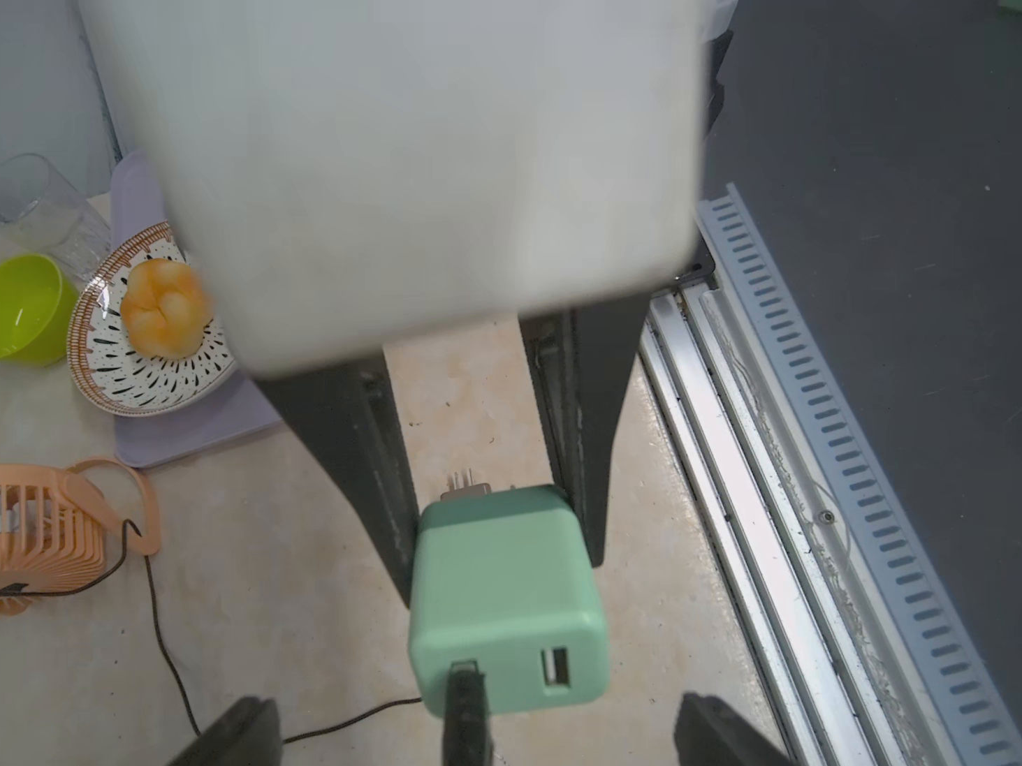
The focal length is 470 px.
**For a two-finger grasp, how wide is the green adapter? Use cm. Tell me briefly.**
I'd say 3.8 centimetres.

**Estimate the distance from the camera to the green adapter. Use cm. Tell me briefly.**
About 9.3 centimetres from the camera.

